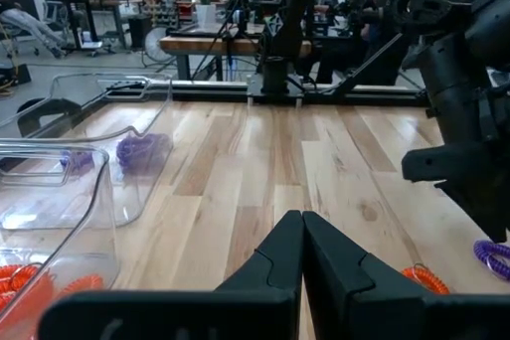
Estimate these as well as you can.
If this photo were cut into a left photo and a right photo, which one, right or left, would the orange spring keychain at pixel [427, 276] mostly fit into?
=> right
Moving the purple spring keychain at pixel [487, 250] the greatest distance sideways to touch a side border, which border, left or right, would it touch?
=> left
